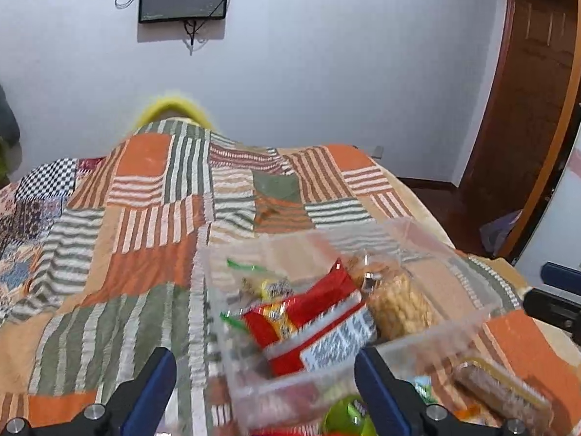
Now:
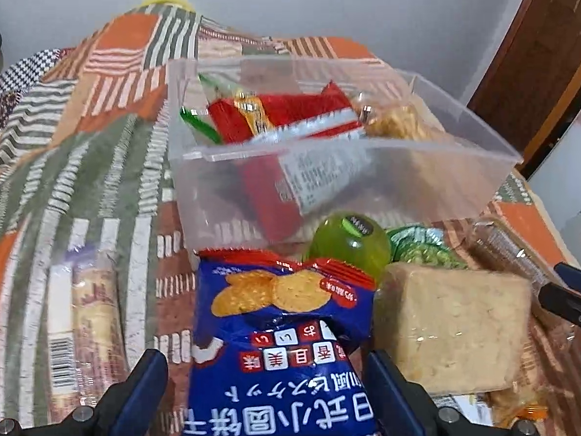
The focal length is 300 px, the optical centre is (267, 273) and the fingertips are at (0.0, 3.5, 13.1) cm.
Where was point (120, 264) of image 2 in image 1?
[185, 432]
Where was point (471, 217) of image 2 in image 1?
[461, 350]
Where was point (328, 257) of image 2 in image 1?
[338, 432]
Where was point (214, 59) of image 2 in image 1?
[238, 239]
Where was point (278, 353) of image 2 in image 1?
out of view
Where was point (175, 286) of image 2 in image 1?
out of view
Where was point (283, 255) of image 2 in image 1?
[307, 421]
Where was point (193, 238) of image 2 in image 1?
[244, 419]
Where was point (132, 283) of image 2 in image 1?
out of view
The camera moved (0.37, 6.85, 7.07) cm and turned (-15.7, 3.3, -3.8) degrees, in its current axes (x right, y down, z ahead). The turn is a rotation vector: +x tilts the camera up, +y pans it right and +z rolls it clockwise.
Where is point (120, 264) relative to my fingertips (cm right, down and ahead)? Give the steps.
In image 1: (185, 432)
Lens distortion: too large to triangulate
Depth ≈ 17.2 cm
Right of the camera ≈ -9.2 cm
Down from the camera ≈ -0.6 cm
Offset = (right, down, depth) - fingertips = (-9.2, -0.6, 17.2) - (0.0, 3.5, 13.1) = (-9.2, -4.1, 4.1) cm
Between the fingers? no
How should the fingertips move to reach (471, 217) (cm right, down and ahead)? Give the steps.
In image 1: (461, 350)
Lens distortion: too large to triangulate
Depth ≈ 22.2 cm
Right of the camera ≈ 18.5 cm
Down from the camera ≈ -5.1 cm
Offset = (right, down, depth) - fingertips = (18.5, -5.1, 22.2) - (0.0, 3.5, 13.1) = (18.5, -8.6, 9.1) cm
Between the fingers? no
